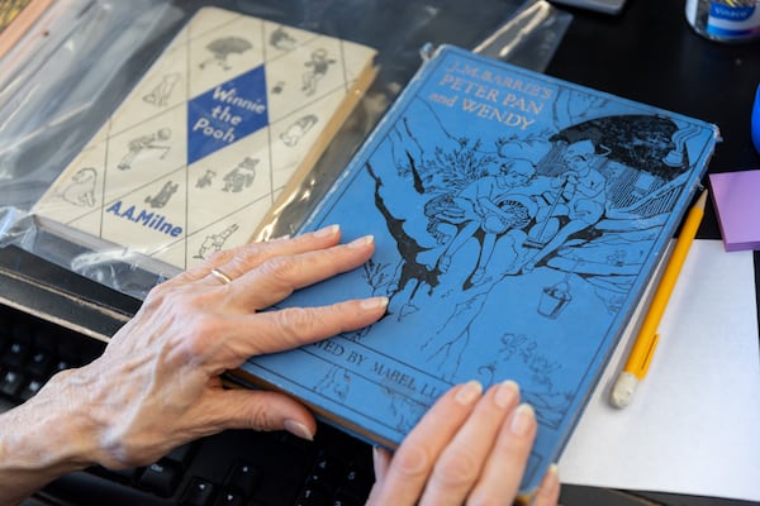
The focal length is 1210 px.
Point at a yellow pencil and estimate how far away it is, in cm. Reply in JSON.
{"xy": [656, 311], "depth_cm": 67.4}
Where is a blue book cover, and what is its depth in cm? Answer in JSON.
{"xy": [493, 247], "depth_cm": 67.2}
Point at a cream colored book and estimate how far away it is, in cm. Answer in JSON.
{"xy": [208, 139], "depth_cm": 79.2}
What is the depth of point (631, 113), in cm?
72.1
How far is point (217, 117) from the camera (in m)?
0.804
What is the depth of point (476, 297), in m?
0.652
